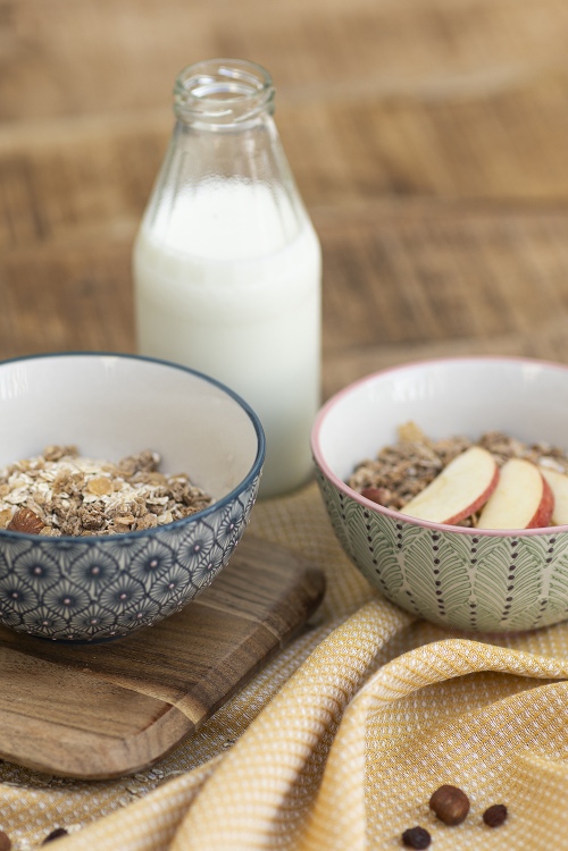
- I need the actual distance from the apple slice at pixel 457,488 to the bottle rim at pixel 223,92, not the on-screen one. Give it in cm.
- Around 20.1 cm.
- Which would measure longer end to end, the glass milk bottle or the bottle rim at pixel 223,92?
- The glass milk bottle.
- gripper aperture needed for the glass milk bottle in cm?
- Around 7.9 cm.
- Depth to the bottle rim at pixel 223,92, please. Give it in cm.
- Around 76.4 cm.
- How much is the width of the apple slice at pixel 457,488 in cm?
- Around 2.1 cm.
